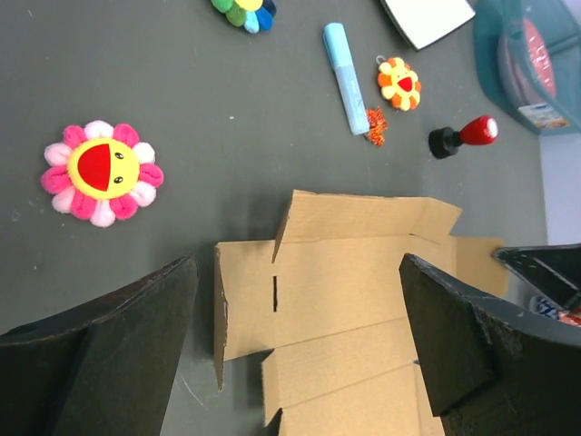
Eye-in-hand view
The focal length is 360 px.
Between the spot at (418, 42) and the pink flower toy near (102, 171), the distance is 41 cm.
The distance from the camera to the pink flower toy near (102, 171) is 22 cm.
In this image, the depth of the spot at (270, 176) is roughly 31 cm.
The cardboard near (362, 299) appears at a camera distance of 35 cm.
Along the camera's viewing axis, the spot at (42, 32) is 22 cm out.
The spot at (418, 42) lies at roughly 45 cm from the camera.
